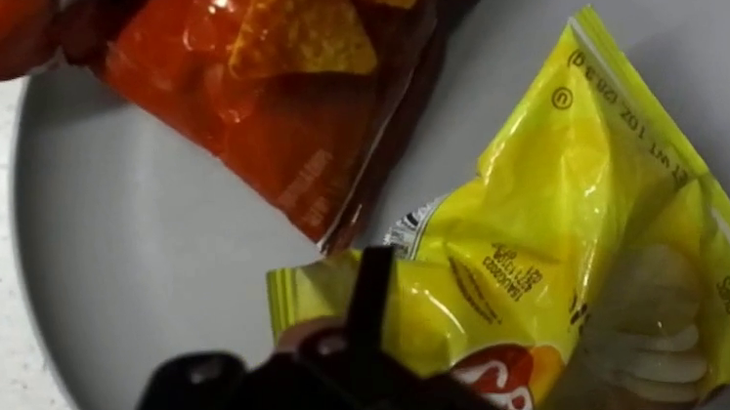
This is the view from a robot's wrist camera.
depth from camera for the yellow potato chip bag @ (546, 258)
Answer: I'd say 20.7 cm.
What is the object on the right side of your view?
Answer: It is a bag of potato chips.
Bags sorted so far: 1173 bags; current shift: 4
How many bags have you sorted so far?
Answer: 1173 bags
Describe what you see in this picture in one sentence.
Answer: A yellow chip bag and a red chip bag lie on a round gray surface, with part of a dark gripper visible at the bottom.
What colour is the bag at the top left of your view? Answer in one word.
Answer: Red
